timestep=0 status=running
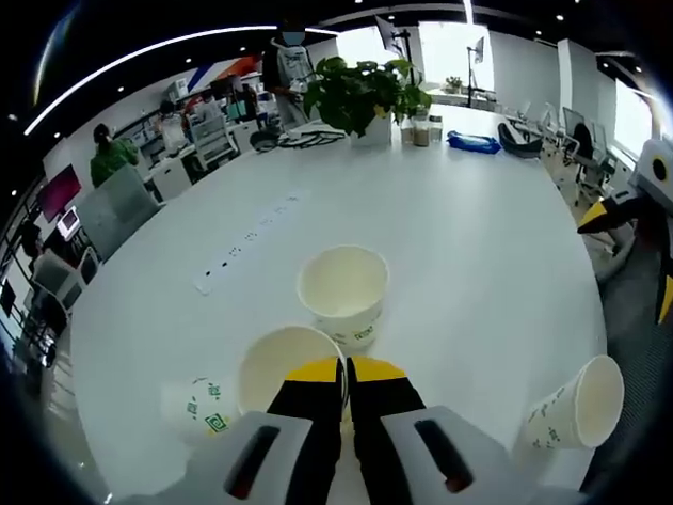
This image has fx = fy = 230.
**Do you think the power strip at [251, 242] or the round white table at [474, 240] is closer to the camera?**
In this photo, of the power strip at [251, 242] and the round white table at [474, 240], the one closer to the camera is the round white table.

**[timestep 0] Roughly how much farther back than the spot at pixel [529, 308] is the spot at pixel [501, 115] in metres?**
Seen from the camera, the spot at pixel [501, 115] lies further off than the spot at pixel [529, 308] by about 0.873 m.

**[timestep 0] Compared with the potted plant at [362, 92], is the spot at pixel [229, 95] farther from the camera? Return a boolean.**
True

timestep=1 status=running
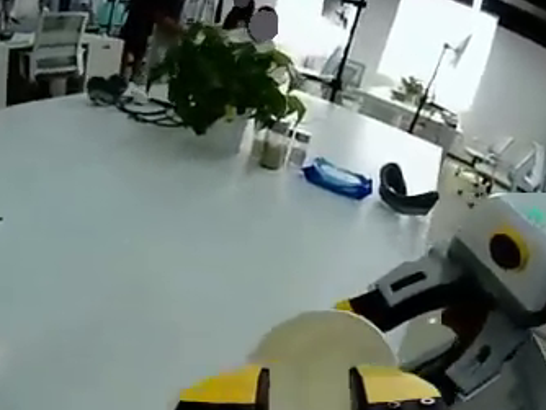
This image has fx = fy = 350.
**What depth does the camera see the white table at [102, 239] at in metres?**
Judging by eye, the white table at [102, 239] is 0.472 m from the camera.

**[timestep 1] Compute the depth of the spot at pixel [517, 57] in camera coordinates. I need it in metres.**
Along the camera's viewing axis, the spot at pixel [517, 57] is 4.120 m out.

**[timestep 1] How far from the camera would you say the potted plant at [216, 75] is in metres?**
The camera's distance to the potted plant at [216, 75] comes out to 0.707 m.

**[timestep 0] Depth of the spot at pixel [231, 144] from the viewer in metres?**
The z-distance from the camera to the spot at pixel [231, 144] is 2.428 m.

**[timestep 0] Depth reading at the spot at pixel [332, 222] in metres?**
The distance between the lens and the spot at pixel [332, 222] is 0.374 m.

